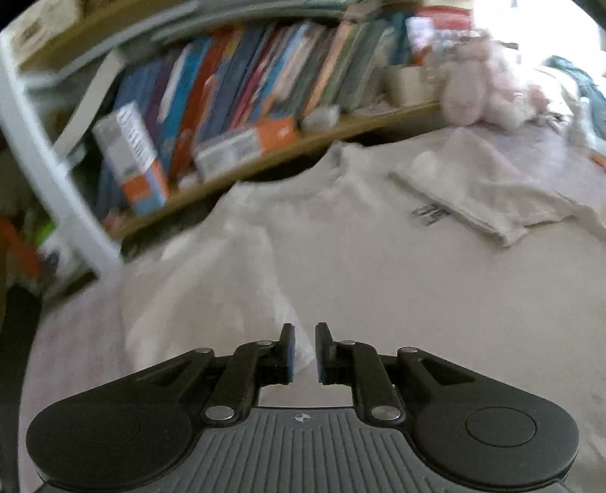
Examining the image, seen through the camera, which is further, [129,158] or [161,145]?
[161,145]

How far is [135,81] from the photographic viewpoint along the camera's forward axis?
27.8cm

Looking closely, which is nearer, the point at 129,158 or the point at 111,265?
the point at 129,158

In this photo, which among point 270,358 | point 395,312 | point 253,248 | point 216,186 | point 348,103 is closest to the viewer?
point 270,358

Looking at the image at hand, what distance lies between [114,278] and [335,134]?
393 mm

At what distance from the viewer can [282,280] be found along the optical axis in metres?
0.273

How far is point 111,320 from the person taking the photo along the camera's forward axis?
0.283m

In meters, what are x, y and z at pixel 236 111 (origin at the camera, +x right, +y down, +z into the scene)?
(-0.098, -0.217, 0.362)

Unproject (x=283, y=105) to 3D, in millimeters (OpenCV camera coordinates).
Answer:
(-32, -239, 389)

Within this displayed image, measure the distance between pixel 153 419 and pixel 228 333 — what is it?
0.193 meters

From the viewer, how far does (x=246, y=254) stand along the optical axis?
1.015 feet

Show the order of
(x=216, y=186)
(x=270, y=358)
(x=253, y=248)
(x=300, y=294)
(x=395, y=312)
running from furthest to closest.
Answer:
(x=216, y=186) → (x=253, y=248) → (x=300, y=294) → (x=395, y=312) → (x=270, y=358)

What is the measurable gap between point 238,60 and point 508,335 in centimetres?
45.0

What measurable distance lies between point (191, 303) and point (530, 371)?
1.042ft

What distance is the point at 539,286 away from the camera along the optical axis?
0.197 metres

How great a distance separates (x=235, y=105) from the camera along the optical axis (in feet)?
1.166

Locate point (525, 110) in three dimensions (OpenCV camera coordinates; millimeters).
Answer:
(421, -286, 356)

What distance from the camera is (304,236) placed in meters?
0.309

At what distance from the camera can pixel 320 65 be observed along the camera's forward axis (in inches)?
14.73

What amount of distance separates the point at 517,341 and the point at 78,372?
1.445 feet

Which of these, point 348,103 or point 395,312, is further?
point 348,103

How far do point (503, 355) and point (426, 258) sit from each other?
0.119 metres

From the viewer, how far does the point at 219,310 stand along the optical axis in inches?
10.35
